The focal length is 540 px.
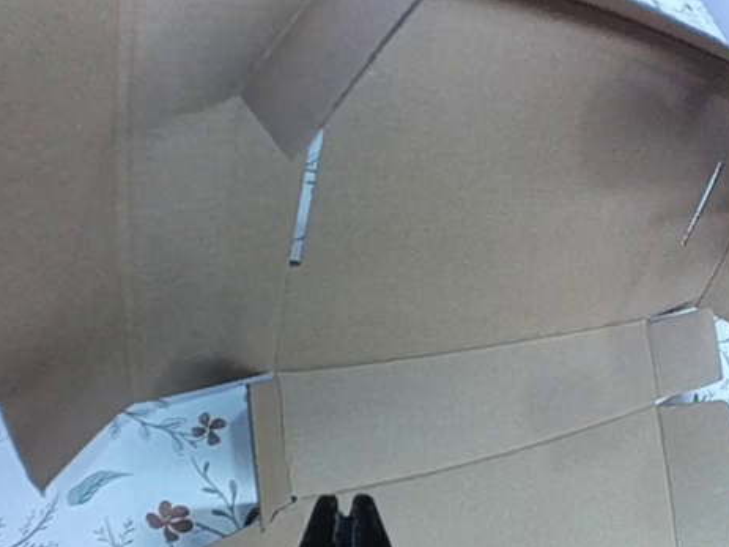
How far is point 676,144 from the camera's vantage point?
24.1cm

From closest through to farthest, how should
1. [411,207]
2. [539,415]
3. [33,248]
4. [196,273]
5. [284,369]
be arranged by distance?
[33,248]
[196,273]
[411,207]
[284,369]
[539,415]

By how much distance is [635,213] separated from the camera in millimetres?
262

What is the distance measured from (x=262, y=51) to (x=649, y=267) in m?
0.266

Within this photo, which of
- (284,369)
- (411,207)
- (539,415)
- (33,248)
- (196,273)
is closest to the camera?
(33,248)

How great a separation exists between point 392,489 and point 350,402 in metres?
0.047

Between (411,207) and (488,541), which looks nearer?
(411,207)

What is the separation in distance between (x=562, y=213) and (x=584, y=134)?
0.134 ft

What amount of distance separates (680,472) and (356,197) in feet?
0.935

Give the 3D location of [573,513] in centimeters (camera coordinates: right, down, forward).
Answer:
(11.9, 13.7, 27.0)

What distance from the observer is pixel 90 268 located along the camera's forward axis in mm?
152

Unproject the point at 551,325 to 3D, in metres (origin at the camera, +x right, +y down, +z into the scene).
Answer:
(0.107, 0.030, 0.294)

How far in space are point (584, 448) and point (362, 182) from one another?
8.28 inches

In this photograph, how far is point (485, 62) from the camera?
0.175 metres

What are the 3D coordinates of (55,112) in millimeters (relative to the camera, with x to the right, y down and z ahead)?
(-77, -40, 115)

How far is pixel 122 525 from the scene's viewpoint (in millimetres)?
202

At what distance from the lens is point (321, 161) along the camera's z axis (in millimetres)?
179

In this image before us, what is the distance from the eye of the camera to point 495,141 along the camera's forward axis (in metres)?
0.200

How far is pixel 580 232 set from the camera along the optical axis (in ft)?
0.833

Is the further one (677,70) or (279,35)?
(677,70)

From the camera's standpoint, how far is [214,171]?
159mm

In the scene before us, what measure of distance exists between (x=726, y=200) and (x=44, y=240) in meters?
0.363

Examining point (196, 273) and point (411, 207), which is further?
point (411, 207)
